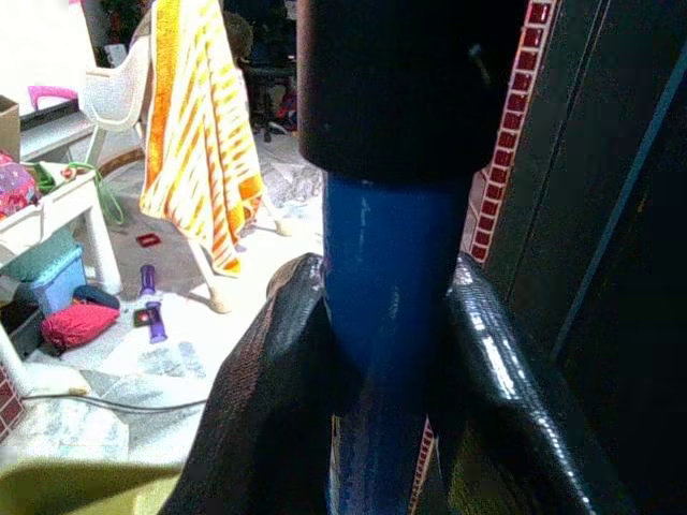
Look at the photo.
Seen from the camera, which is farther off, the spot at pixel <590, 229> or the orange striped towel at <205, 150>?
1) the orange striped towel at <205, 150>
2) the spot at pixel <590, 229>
1

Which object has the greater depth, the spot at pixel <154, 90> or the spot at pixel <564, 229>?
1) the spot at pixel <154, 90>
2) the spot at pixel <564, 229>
1

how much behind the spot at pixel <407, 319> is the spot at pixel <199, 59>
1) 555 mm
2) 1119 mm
2

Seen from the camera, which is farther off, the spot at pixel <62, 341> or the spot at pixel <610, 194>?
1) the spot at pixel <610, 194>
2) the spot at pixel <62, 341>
2

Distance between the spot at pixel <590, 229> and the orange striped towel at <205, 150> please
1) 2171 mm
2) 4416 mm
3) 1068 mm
3

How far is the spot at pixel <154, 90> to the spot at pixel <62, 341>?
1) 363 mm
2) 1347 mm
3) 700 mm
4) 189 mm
3

